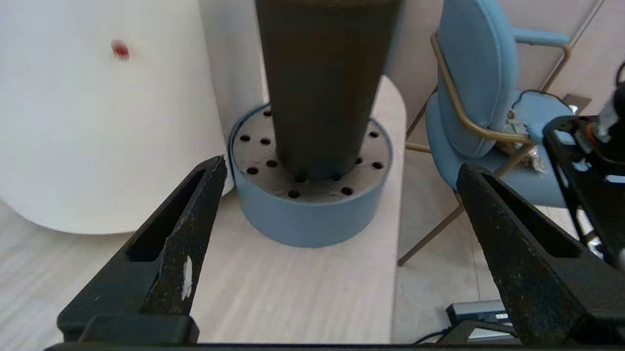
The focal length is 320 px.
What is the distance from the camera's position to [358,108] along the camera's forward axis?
18.2cm

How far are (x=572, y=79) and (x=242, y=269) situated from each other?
142.6 cm

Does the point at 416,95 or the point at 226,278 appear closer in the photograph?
the point at 226,278

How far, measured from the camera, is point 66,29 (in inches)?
5.10

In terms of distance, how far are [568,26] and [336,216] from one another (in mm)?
1298

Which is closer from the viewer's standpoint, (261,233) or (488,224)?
(488,224)

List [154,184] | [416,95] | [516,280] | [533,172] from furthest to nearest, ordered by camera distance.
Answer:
[416,95], [533,172], [154,184], [516,280]

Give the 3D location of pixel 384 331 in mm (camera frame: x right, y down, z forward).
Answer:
(45, 96, 200)

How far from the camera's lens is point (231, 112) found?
0.728ft

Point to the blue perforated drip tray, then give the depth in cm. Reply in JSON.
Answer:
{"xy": [302, 220], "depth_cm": 21.4}

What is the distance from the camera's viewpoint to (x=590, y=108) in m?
1.201

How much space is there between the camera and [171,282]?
0.261 ft

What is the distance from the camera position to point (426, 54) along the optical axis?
1.178m

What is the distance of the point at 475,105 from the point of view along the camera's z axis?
658 millimetres

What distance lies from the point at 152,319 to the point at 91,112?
13.7cm

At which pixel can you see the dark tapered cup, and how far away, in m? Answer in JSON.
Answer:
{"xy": [322, 88], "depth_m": 0.165}

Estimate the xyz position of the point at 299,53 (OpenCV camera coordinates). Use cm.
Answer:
(-0.7, -6.0, 15.1)

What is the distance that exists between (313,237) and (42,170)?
16.7 centimetres

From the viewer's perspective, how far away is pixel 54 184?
186 millimetres
